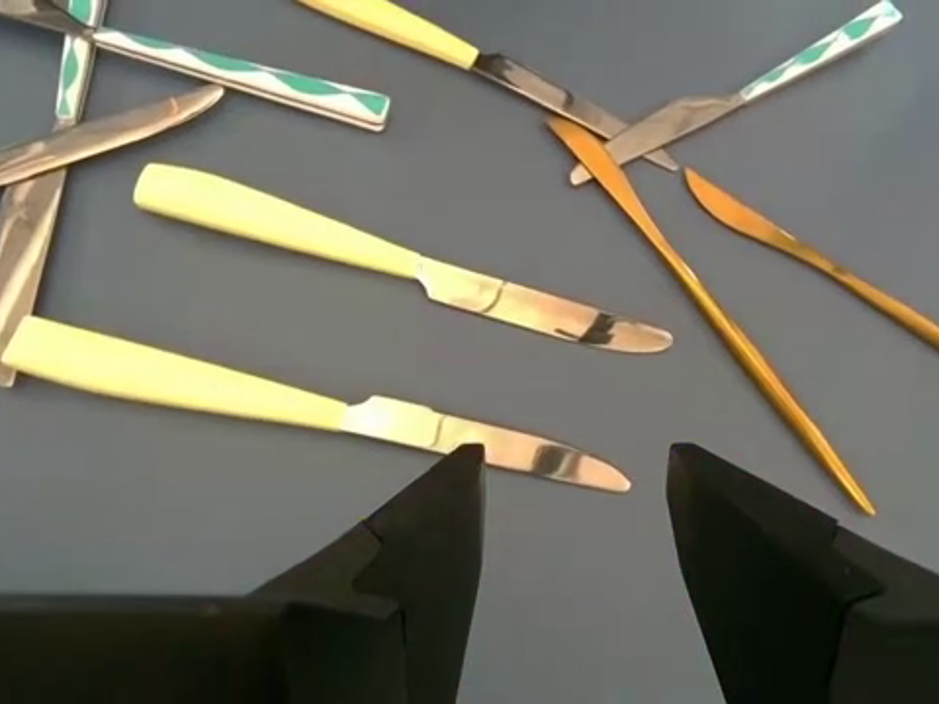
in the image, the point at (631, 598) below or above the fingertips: below
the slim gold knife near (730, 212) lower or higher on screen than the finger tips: higher
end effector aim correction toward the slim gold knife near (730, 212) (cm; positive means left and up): (-8.9, 1.9)
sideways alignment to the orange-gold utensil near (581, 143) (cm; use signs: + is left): -1.9
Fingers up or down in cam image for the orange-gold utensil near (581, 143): up
